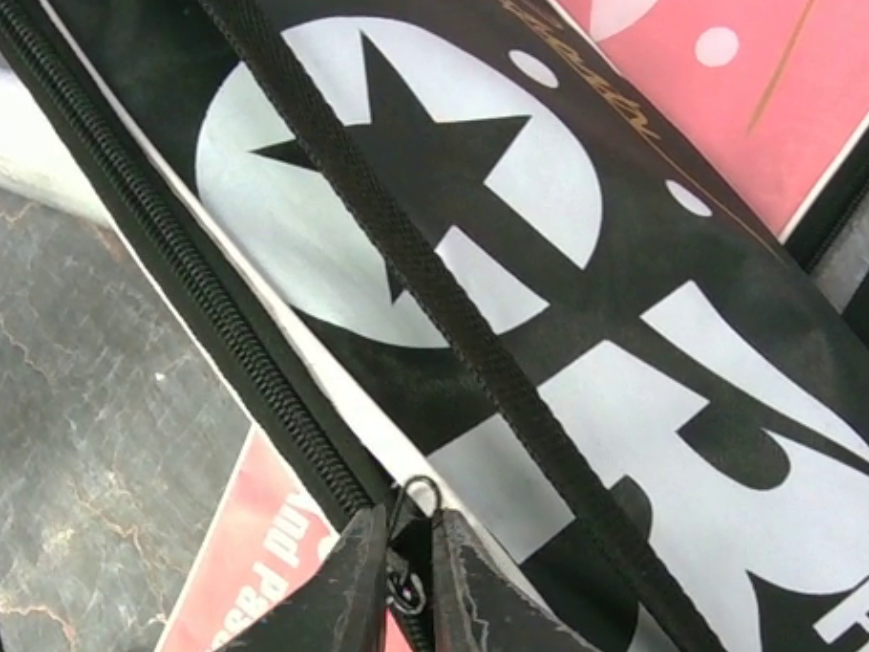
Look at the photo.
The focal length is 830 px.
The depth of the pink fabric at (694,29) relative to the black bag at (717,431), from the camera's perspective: farther.
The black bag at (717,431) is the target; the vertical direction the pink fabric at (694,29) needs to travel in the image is down.
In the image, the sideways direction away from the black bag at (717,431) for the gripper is left.
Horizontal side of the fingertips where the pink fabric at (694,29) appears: right
